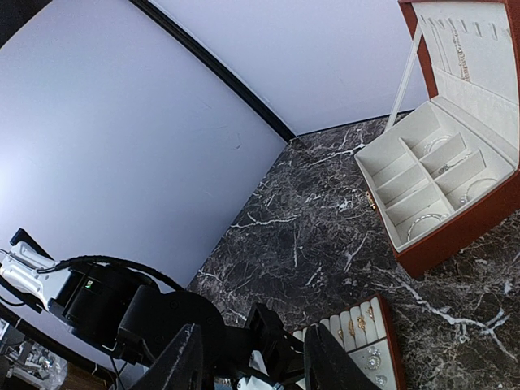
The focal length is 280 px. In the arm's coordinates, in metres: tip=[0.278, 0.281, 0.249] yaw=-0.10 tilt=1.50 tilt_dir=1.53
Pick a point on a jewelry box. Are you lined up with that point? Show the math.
Jewelry box: pixel (428, 162)
Where the gripper would land if lowered straight down: below the picture
Error right in the picture ≈ 0.156 m
Error up in the picture ≈ 0.273 m
Picture right, in the arm's axes = (cos(yaw), sin(yaw)) = (cos(-0.10), sin(-0.10)) = (0.995, -0.100)
Picture up, in the arm's axes = (-sin(yaw), cos(yaw)) = (0.100, 0.995)
Move = error right × picture right + error up × picture up = 0.156 × (0.995, -0.100) + 0.273 × (0.100, 0.995) = (0.183, 0.256) m
Target = tip + move = (0.278, 0.281) + (0.183, 0.256) = (0.461, 0.537) m
Distance to move = √(0.183² + 0.256²) = 0.315 m
Lined up (within 0.02 m)? 0.315 ≥ 0.02, so no
